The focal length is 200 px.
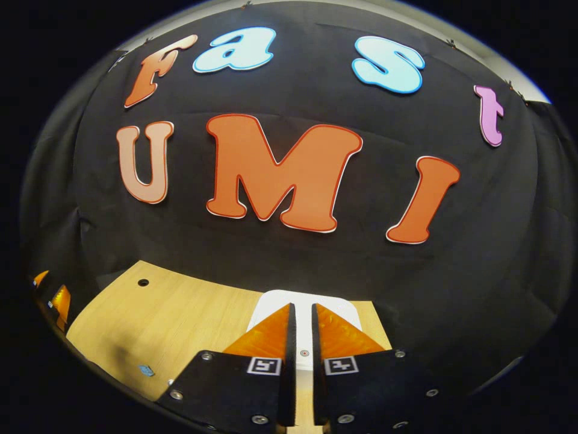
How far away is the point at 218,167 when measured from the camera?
0.41 meters

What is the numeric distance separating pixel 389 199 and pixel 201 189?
0.47 metres

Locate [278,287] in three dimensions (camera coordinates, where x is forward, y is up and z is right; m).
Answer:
(0.639, -0.279, -0.040)

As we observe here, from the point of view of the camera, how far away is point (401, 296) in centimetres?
60.6

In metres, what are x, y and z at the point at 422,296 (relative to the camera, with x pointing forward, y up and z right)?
(0.539, -0.339, 0.498)

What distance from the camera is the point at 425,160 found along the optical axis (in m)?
0.35

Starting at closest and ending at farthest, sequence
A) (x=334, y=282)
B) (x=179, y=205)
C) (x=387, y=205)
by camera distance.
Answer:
(x=387, y=205) < (x=179, y=205) < (x=334, y=282)

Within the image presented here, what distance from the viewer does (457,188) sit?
0.37 m

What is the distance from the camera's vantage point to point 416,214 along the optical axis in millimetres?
429

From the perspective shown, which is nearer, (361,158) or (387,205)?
(361,158)

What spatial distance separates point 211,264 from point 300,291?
0.33 m

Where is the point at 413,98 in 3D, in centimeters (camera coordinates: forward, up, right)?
(28.8, 31.2, 27.4)

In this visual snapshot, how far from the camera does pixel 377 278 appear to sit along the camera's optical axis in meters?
0.58

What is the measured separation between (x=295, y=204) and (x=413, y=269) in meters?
0.47

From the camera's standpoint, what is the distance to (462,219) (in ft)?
1.34

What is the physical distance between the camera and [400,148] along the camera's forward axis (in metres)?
0.35

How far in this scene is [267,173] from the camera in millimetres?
414

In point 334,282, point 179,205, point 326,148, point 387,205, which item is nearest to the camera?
point 326,148

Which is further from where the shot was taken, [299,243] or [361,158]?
[299,243]

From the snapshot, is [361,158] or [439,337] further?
[439,337]

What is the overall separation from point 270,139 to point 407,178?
12.86 inches

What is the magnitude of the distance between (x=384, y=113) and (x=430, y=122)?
12.5 cm

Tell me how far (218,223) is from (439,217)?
61.8cm
